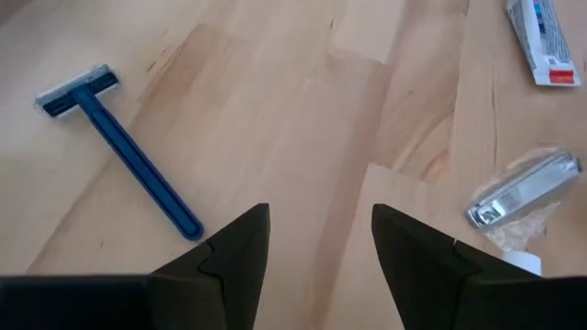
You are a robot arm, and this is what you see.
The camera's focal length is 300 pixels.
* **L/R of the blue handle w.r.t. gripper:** Left.
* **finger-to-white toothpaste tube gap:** 24.0 centimetres.
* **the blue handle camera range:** 15.1 centimetres.
